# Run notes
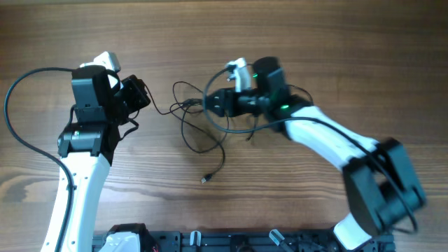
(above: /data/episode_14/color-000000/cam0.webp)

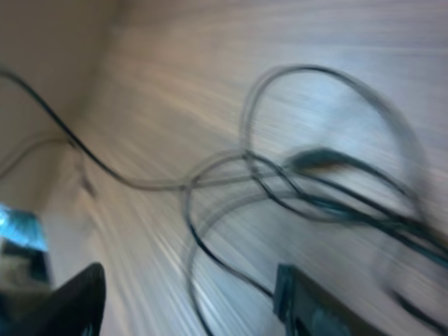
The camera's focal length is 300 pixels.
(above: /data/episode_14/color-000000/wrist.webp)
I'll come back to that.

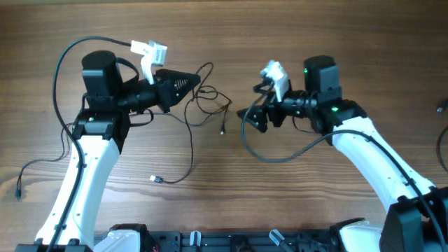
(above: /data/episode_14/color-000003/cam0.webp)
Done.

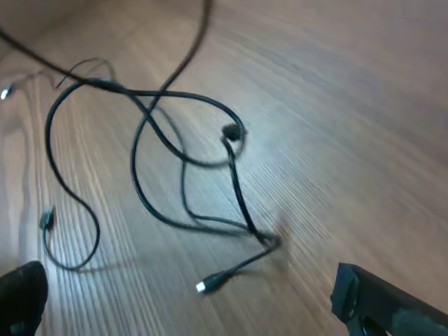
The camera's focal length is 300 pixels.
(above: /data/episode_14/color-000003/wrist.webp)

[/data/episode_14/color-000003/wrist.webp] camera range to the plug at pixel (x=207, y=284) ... 10.5 inches
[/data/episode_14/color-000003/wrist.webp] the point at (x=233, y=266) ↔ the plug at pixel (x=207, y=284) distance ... 1.1 inches
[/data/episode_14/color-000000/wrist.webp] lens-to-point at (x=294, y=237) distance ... 9.0 inches
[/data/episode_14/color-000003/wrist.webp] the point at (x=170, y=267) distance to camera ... 11.3 inches
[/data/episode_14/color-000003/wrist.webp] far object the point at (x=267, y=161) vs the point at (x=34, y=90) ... the point at (x=34, y=90)
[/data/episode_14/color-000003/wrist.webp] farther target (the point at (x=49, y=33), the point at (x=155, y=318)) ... the point at (x=49, y=33)
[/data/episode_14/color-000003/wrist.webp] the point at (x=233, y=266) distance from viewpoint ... 10.7 inches
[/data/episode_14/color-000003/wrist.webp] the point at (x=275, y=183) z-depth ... 12.2 inches
